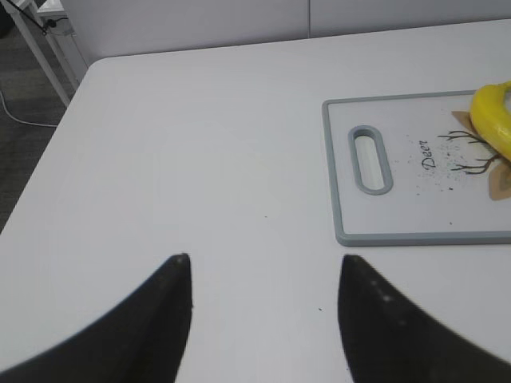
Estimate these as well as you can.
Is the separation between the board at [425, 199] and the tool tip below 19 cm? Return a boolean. False
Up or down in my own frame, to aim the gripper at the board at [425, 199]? Down
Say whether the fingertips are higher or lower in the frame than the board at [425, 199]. Lower
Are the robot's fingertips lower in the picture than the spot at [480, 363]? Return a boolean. False
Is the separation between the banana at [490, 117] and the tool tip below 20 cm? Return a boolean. False
